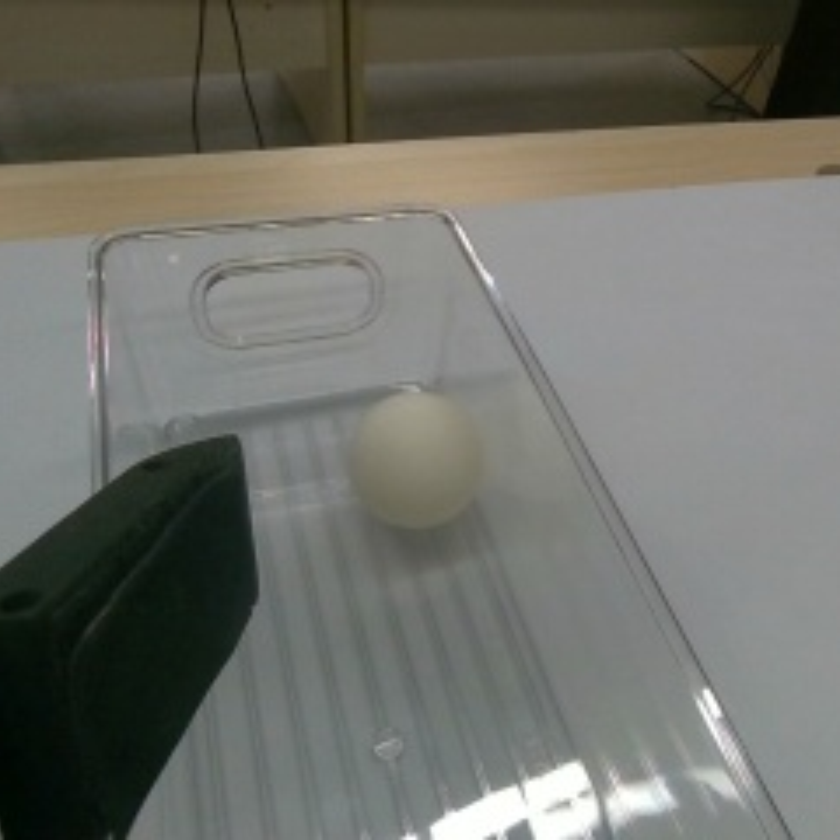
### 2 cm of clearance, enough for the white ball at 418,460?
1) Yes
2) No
2)

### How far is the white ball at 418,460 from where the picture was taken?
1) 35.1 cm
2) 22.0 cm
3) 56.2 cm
2)

